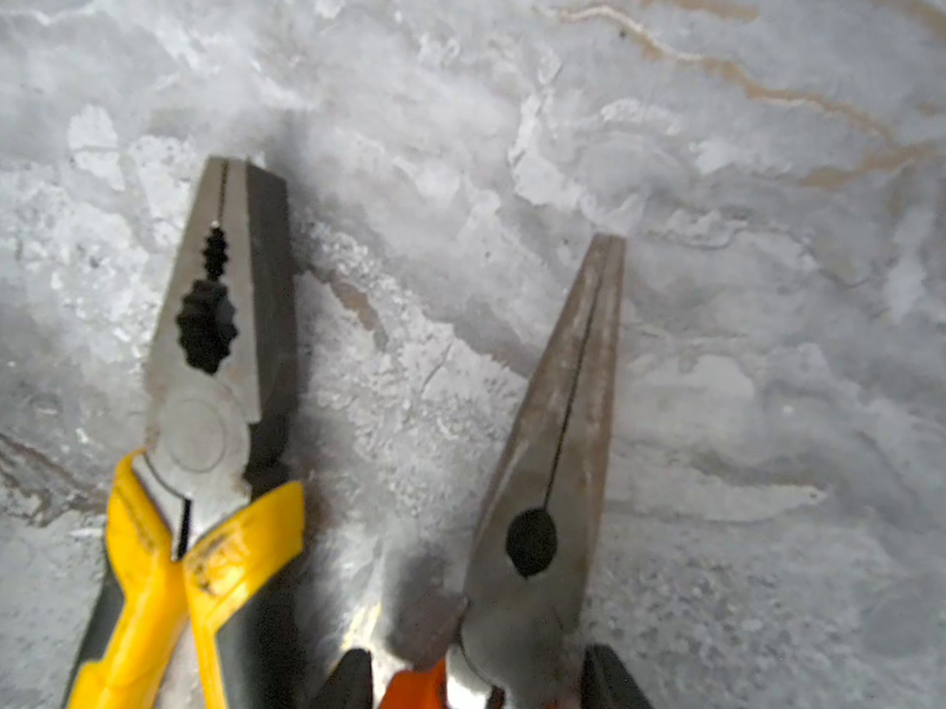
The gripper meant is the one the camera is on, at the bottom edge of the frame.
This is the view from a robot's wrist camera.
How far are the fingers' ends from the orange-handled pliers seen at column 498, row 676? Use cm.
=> 1.3
